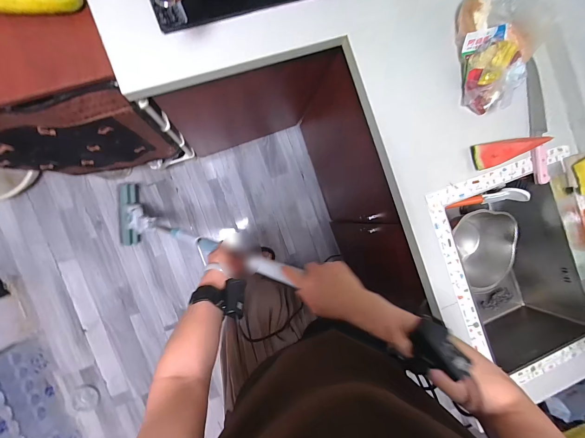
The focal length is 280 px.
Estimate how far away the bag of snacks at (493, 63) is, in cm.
63.4
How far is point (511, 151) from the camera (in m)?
0.597
